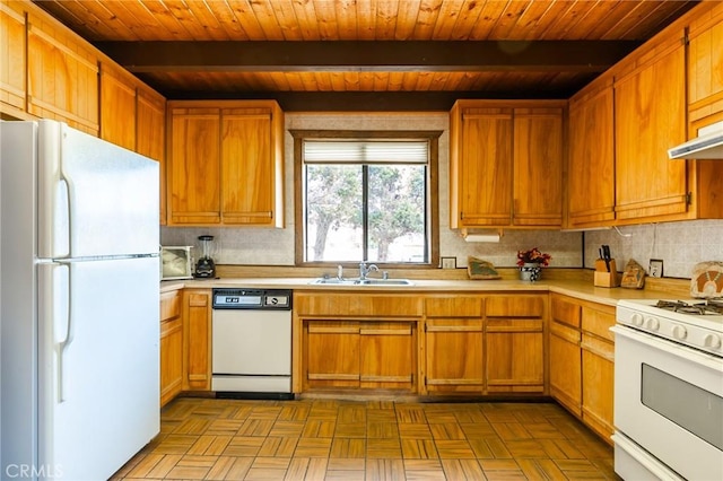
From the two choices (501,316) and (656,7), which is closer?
(656,7)

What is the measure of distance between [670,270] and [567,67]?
1.49m

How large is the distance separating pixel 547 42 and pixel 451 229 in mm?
1614

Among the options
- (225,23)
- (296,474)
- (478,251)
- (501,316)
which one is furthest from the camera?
(478,251)

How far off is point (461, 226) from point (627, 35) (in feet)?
5.47

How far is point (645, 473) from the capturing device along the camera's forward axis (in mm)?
1802

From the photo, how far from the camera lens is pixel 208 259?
3.53 m

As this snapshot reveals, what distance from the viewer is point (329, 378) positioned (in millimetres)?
3010

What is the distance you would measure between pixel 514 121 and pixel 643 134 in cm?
105

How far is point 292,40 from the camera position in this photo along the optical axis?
2.65 m

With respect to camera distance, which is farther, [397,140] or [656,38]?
[397,140]

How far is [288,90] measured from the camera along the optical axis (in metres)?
3.50

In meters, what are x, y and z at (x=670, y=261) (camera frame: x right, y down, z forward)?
(1.99, 0.13, 2.58)

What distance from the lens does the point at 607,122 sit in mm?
2693

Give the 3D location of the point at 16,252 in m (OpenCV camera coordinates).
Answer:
(-1.37, 0.05, 1.59)

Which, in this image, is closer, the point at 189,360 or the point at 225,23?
the point at 225,23

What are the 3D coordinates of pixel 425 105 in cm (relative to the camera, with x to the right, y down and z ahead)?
(56, -118, 350)

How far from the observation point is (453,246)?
11.8 feet

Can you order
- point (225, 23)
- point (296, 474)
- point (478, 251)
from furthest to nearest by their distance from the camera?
point (478, 251) → point (225, 23) → point (296, 474)

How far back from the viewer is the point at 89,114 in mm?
2389

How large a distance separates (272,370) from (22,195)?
1958 mm

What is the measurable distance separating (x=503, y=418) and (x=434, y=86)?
263 cm

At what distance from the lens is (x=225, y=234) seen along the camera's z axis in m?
3.63
